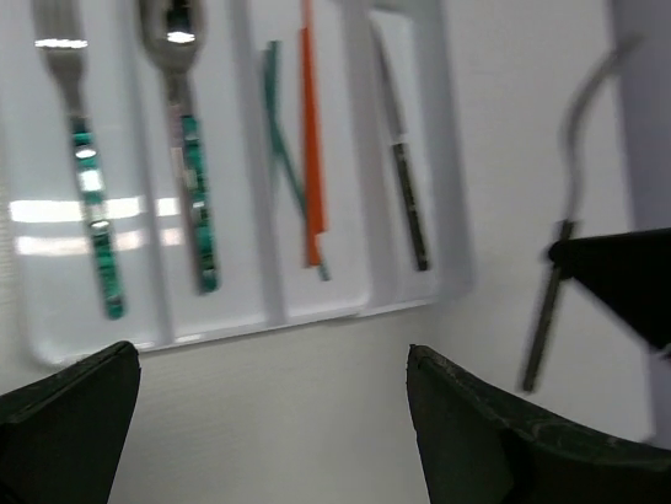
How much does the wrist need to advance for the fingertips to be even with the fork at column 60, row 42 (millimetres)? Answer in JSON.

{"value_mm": 226}

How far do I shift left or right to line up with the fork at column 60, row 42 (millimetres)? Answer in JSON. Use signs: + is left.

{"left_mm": 136}

